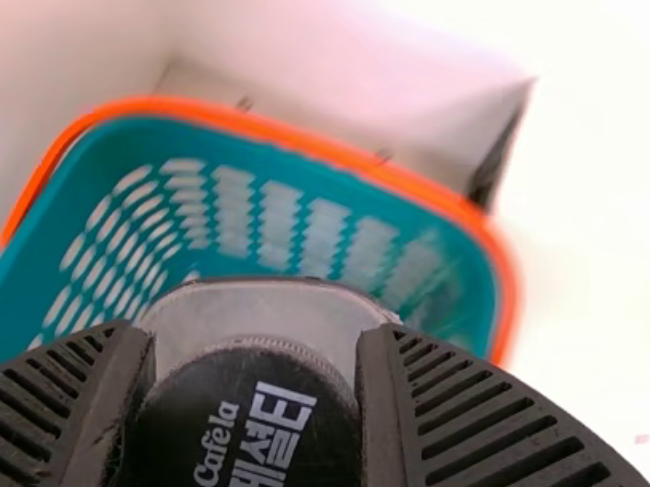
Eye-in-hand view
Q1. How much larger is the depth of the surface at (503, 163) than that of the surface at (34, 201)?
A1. The gap is 116 mm.

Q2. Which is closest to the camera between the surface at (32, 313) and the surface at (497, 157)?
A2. The closer one is the surface at (32, 313).

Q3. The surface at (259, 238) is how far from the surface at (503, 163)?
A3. That's roughly 186 mm.

